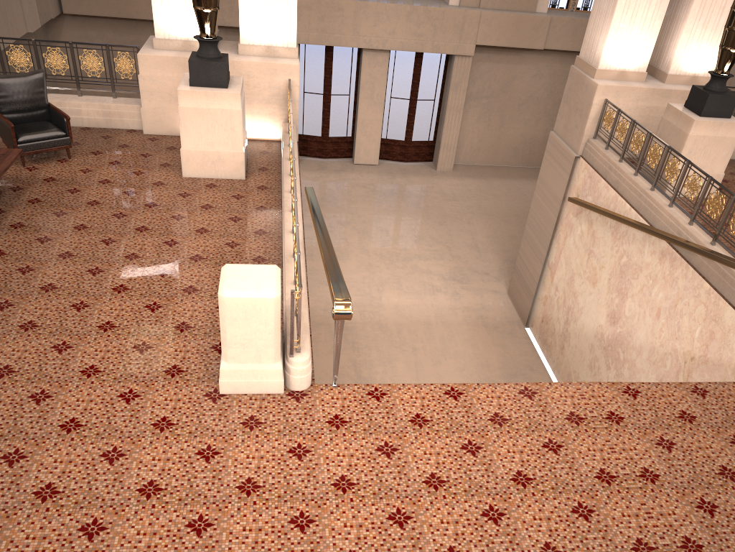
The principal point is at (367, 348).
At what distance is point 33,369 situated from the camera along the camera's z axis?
14.5 ft

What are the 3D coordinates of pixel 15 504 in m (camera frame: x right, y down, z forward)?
(-1.96, 0.87, 3.52)

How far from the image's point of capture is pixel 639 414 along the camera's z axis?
4.61 meters

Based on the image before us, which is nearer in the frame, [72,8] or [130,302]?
[130,302]

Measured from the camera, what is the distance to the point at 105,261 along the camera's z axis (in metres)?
5.63

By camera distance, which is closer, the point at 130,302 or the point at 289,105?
the point at 130,302

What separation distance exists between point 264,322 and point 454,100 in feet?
41.4

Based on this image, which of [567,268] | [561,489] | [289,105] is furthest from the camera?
[567,268]

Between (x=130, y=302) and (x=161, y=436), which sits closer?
(x=161, y=436)

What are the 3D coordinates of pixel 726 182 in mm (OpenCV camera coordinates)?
(4902, -2273, 8646)

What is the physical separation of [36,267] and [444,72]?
1221 cm

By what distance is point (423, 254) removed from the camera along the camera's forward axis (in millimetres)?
12463

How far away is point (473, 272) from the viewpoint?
12075 mm

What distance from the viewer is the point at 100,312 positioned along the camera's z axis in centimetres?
502

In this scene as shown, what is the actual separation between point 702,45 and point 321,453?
8.13m

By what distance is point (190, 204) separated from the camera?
6662mm

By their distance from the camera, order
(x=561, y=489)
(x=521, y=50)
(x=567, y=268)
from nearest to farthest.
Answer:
(x=561, y=489)
(x=567, y=268)
(x=521, y=50)

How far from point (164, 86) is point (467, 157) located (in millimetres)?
10225

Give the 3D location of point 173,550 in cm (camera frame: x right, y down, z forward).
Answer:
(-104, 108, 339)

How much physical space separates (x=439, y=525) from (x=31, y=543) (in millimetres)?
2219

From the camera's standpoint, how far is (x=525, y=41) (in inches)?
562

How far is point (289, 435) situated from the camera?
4138 millimetres

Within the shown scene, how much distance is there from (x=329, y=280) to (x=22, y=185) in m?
4.23
